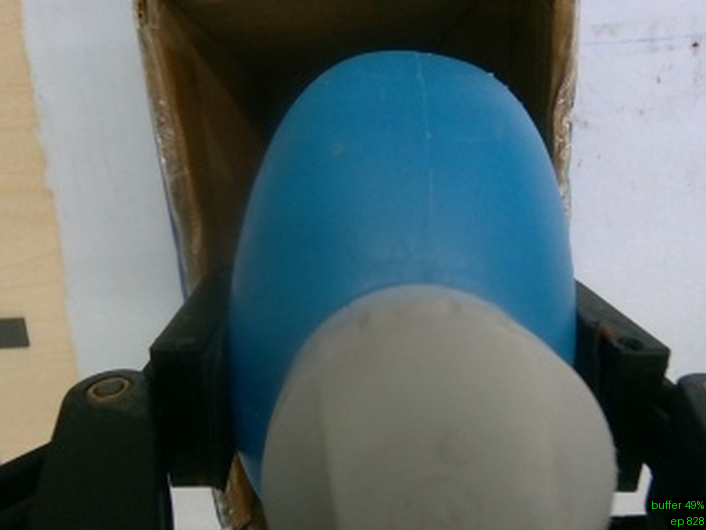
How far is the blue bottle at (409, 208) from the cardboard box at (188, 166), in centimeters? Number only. 7.5
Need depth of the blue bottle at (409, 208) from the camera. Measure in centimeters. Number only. 7.0
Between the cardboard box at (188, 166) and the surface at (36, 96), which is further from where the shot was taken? surface at (36, 96)
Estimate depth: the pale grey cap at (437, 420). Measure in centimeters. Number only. 5.0
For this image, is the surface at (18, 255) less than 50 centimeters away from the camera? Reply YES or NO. YES
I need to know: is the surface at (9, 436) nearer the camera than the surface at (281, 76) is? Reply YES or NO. NO
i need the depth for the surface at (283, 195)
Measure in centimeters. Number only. 7.5
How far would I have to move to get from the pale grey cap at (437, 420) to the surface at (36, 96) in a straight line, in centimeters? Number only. 32.0
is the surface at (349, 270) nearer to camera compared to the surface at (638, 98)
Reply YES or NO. YES
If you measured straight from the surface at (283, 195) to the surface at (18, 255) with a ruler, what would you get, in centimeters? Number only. 31.1
